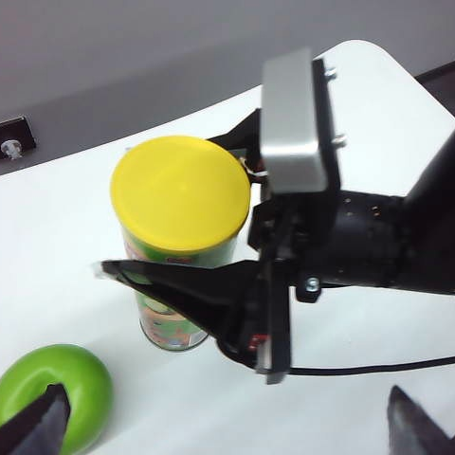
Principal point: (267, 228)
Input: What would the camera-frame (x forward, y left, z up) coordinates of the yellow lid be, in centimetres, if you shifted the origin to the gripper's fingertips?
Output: (12.5, 3.6, 5.8)
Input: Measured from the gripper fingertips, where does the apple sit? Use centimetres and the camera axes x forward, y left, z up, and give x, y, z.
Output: (20.4, 13.0, -5.6)
